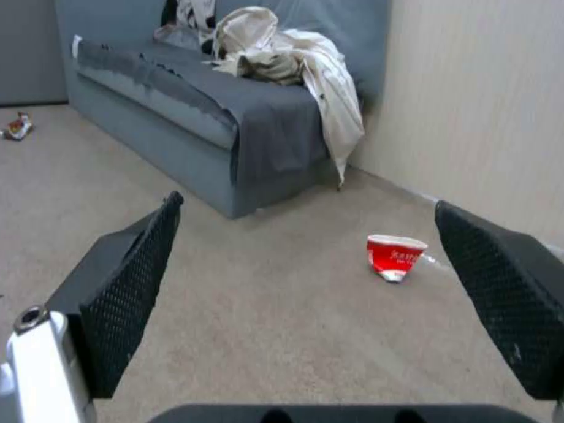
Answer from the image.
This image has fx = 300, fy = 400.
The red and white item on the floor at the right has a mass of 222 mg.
- So how far is the surface at x=504, y=35 from the wall at x=482, y=105, in centimeters?
- 17.5 centimetres.
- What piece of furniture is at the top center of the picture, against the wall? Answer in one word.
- Sofa
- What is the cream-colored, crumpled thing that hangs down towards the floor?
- A piece of fabric
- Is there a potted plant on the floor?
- No, there is no potted plant on the floor.
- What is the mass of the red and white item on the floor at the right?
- The red and white item has a mass of 222 mg.
- From the camera's point of view, which is nearer: the crushed red cup at x=394, y=256 or the wall at x=482, y=105?
- The crushed red cup.
